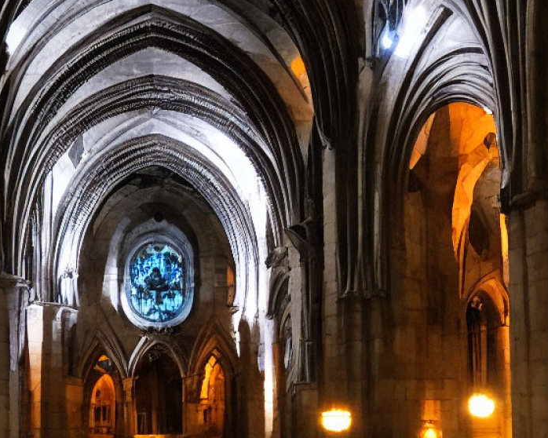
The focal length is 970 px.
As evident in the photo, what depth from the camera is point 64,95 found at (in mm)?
22505

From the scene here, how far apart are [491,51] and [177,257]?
25.8m

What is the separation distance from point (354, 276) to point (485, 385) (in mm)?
9065

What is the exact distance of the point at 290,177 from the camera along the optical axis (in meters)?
22.5

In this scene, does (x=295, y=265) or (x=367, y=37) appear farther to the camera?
(x=295, y=265)

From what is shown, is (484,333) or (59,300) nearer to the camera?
(484,333)

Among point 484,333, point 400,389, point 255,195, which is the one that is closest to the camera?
point 400,389

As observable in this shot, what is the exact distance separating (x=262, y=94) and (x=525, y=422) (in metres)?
13.4

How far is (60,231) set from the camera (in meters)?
30.0

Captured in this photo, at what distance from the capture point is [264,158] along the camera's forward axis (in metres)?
25.3

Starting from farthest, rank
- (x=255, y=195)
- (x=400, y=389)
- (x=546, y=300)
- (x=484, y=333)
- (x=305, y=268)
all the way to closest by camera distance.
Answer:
1. (x=255, y=195)
2. (x=484, y=333)
3. (x=305, y=268)
4. (x=400, y=389)
5. (x=546, y=300)

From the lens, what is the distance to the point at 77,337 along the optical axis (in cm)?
3416

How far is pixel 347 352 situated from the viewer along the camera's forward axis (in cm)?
1671

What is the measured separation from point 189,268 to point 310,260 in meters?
16.1

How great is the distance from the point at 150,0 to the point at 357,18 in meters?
6.42

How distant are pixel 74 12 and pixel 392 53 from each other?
25.7ft

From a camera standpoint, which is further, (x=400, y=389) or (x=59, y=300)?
(x=59, y=300)

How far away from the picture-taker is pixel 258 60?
893 inches

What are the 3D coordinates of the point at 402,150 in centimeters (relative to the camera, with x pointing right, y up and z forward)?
(220, 118, 1664)

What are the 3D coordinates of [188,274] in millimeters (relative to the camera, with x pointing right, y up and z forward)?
(-3215, -2069, 36214)

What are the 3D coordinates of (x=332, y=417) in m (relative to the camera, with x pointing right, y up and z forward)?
(0.96, -3.24, 15.90)

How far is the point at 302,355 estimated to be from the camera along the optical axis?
787 inches

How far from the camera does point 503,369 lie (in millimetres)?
24023
